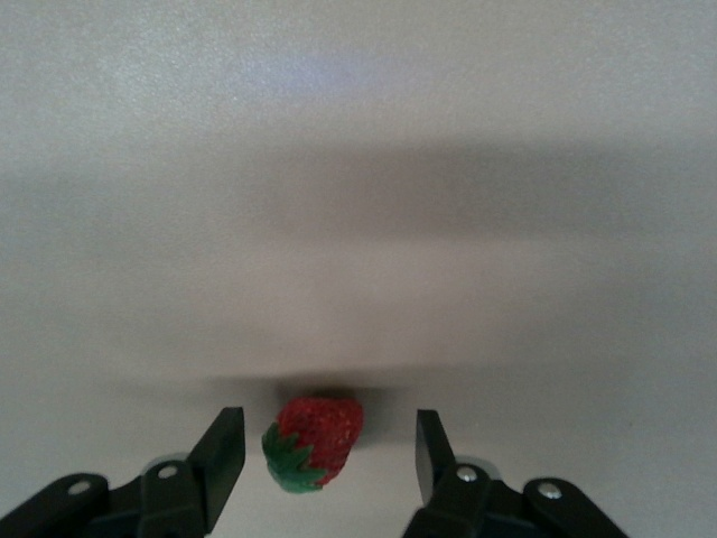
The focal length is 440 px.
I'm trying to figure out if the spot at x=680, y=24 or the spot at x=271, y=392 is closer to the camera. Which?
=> The spot at x=680, y=24 is closest.
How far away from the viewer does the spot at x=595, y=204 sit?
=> 14.6 centimeters, roughly.
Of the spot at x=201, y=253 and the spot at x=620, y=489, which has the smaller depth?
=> That's the spot at x=201, y=253.
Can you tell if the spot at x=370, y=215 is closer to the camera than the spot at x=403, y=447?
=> yes
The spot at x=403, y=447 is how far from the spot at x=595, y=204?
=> Straight line: 12.0 centimeters.
